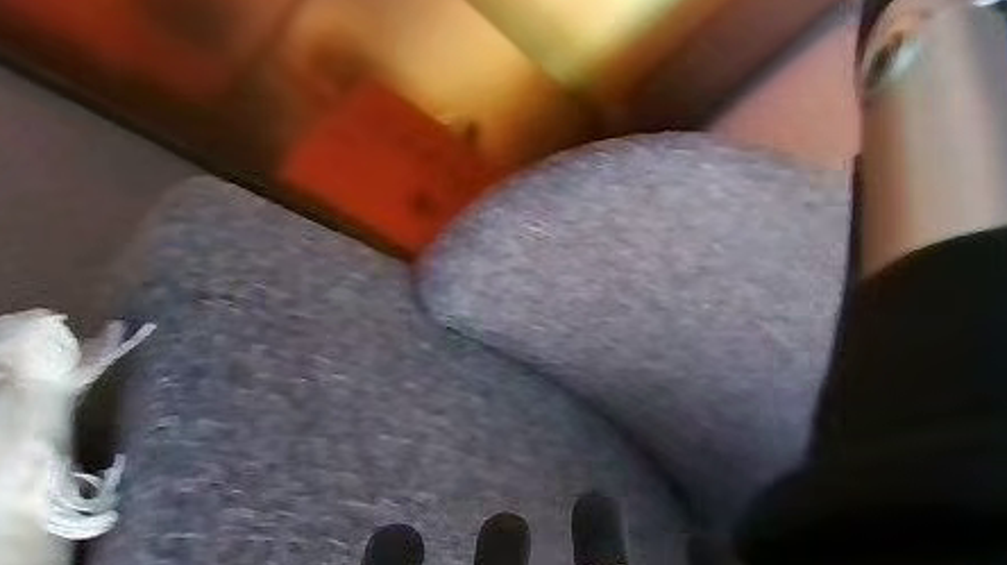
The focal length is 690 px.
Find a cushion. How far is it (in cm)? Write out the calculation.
Pixel: (658, 271)
Opposite edges: (584, 395), (766, 154)
Size in pixels = √((766 − 584)² + (395 − 154)²) = 302 px
Actual size ≈ 27.6 cm
Distance = focal length × actual size / size in pixels = 690 × 27.6 / 302 = 63.1 cm
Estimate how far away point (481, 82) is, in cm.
105.3
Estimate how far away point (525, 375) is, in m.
0.64
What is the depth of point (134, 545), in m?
0.34
